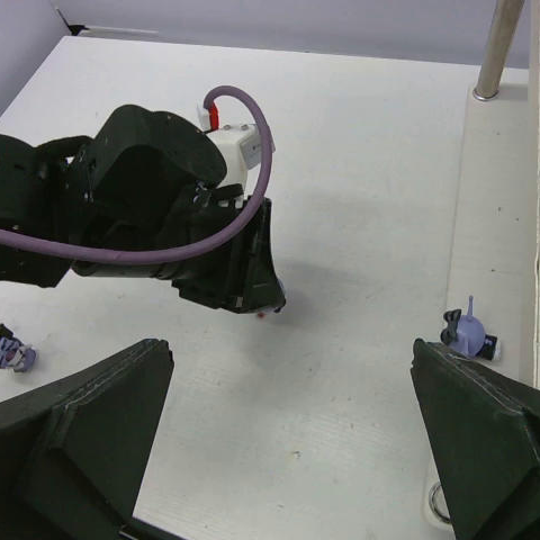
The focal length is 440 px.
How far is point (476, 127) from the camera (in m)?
0.51
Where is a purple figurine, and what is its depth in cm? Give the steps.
Pixel: (465, 334)
Edges: (452, 310), (480, 358)
Span in the image = √((480 - 452)² + (358 - 310)²) = 56 px
True span ≈ 4.7 cm
Depth = focal length × true span / span in the image = 440 × 4.7 / 56 = 36.9 cm
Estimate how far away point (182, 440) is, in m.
0.46
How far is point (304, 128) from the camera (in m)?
0.65
